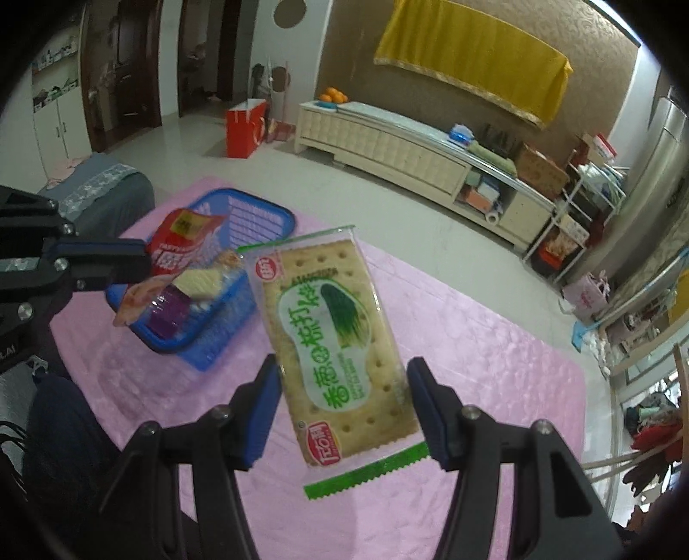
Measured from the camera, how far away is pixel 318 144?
62.13 inches

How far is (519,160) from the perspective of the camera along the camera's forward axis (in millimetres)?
1145

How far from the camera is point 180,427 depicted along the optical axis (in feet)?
0.22

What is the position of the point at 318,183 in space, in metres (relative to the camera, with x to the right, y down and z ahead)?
(-0.161, -0.653, 1.474)

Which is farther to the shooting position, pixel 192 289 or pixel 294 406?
pixel 192 289

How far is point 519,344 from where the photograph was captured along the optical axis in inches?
18.19

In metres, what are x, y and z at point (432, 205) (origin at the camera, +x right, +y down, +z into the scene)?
(0.548, -0.551, 1.544)

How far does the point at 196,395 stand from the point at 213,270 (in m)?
0.19

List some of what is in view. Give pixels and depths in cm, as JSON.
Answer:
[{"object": "cracker pack", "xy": [334, 340], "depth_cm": 11.8}, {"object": "blue basket", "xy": [259, 220], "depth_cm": 39.8}]

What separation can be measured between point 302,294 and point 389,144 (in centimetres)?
156.9

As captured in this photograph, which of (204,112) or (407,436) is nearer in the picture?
(407,436)

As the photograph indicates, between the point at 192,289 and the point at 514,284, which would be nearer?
the point at 192,289

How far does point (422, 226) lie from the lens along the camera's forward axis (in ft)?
4.57

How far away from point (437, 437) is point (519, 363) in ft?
1.61

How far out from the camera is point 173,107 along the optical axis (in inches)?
77.31

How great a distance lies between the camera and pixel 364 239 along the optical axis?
1241 millimetres

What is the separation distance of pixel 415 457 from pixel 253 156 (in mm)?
1921

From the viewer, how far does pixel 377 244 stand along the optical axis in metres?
1.24
